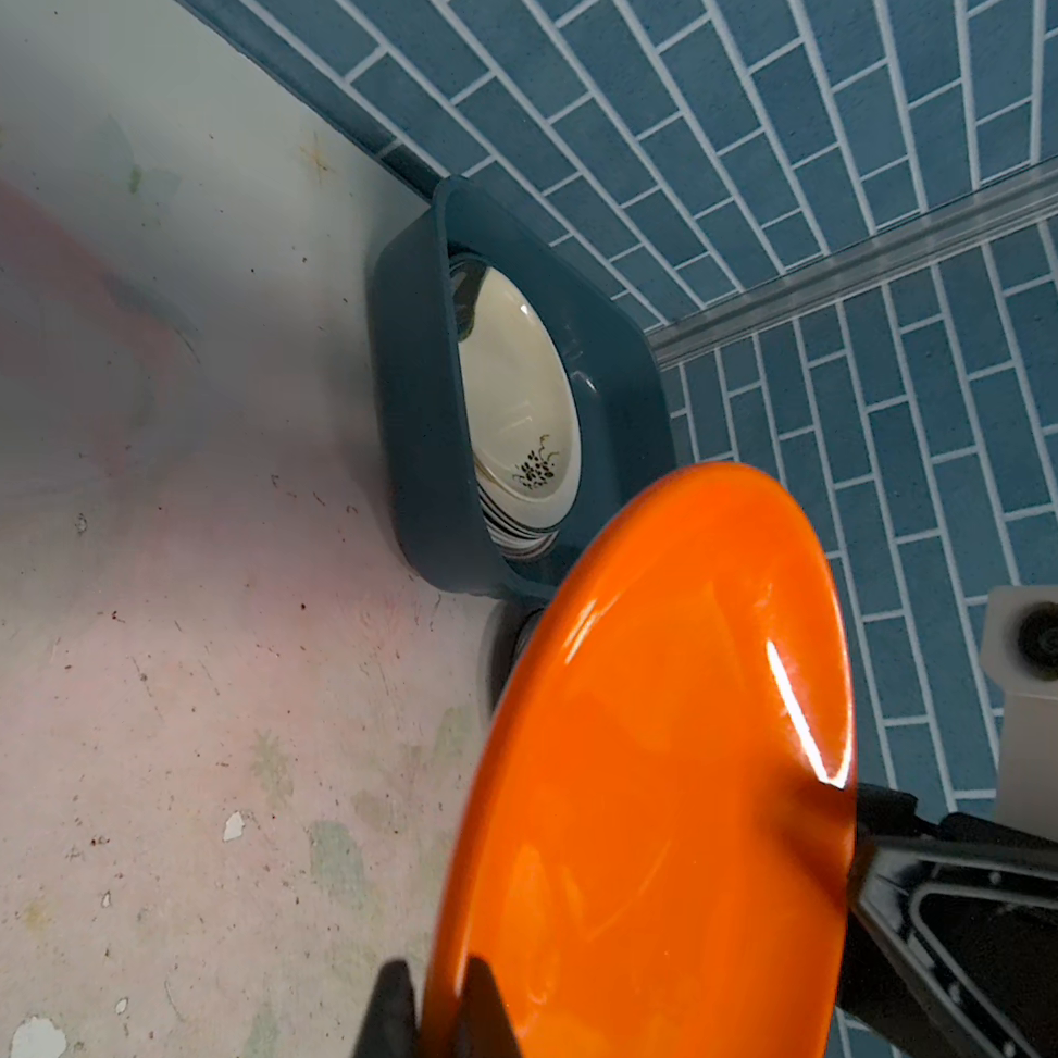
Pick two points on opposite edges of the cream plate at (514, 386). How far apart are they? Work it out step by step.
True size ≈ 16.5 cm
Edges: (499, 272), (539, 529)
Apparent size = √((539 − 499)² + (529 − 272)²) = 260 px
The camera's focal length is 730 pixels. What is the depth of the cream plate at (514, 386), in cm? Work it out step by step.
Depth = focal length × true size / apparent size = 730 × 16.5 / 260 = 46.3 cm
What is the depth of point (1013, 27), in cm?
50.0
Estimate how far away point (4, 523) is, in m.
0.271
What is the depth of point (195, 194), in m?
0.375
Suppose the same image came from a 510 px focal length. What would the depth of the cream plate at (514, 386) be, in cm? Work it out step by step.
Depth = focal length × true size / apparent size = 510 × 16.5 / 260 = 32.4 cm
